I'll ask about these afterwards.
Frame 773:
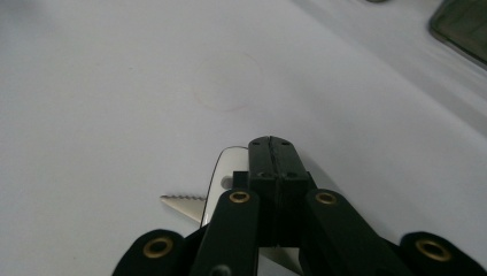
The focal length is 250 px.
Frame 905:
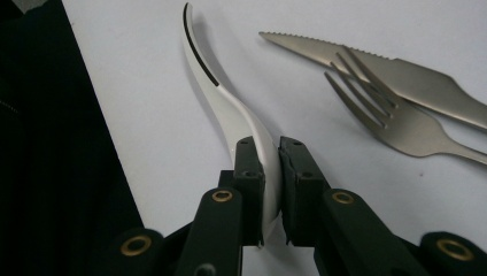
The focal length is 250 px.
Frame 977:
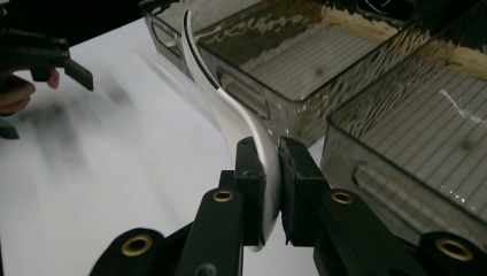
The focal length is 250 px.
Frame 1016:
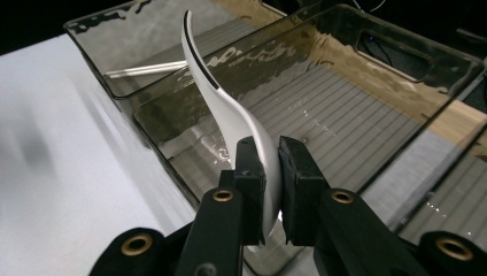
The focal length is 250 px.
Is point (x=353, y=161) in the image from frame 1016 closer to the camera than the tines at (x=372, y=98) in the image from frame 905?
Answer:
No
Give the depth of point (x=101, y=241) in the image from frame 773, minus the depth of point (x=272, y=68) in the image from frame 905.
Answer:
-0.026 metres
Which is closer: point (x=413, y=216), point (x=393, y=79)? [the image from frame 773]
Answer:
Point (x=413, y=216)
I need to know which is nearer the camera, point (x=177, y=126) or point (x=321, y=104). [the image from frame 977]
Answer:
Point (x=321, y=104)
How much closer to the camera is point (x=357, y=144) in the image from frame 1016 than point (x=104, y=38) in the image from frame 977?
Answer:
0.244 metres
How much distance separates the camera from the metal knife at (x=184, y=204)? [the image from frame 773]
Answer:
Around 0.113 metres
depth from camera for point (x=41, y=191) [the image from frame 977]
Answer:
Around 0.274 metres
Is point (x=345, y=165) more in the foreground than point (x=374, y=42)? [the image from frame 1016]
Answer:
Yes
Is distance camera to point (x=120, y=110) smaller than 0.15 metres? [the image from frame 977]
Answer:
No
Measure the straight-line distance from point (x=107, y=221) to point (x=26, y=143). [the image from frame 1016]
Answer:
Around 0.150 metres
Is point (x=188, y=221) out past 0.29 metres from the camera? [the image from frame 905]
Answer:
No
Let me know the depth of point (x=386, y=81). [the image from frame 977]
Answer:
Around 0.215 metres
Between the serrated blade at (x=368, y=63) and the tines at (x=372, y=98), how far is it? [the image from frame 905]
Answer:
Around 0.021 metres
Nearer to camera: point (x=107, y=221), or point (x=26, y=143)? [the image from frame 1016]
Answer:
Point (x=107, y=221)
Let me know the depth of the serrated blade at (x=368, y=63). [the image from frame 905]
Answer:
Around 0.128 metres
